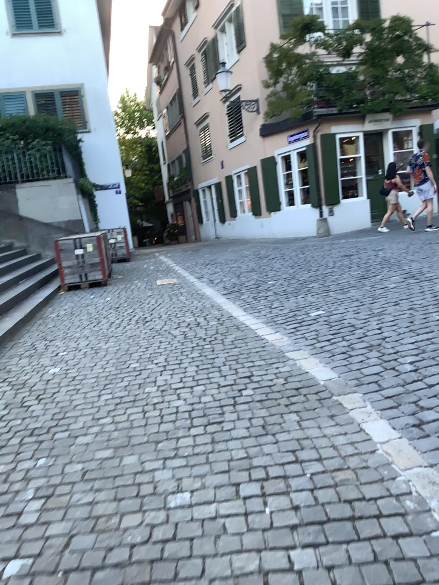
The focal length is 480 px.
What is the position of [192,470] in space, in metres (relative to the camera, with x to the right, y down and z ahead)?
(-0.13, 0.89, 2.33)

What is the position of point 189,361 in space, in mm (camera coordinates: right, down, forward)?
(-238, 623, 4020)

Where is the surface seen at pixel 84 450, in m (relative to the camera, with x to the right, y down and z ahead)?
(-0.73, 0.90, 2.64)

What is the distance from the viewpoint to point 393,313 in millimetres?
4426

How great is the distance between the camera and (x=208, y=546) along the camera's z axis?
1810 mm

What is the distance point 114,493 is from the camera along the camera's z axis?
220cm

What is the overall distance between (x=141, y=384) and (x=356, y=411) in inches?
62.4

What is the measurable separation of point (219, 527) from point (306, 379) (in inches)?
63.7

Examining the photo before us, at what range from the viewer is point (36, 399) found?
135 inches

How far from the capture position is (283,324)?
4.77 meters

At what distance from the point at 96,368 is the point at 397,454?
2591mm

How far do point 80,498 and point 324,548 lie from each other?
3.64ft

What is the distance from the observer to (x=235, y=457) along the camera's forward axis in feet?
7.95

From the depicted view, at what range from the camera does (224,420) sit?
285 centimetres

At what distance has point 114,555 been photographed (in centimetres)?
181

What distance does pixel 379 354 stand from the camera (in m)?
3.56

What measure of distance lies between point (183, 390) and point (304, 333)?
1.48m

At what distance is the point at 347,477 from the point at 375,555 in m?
0.47
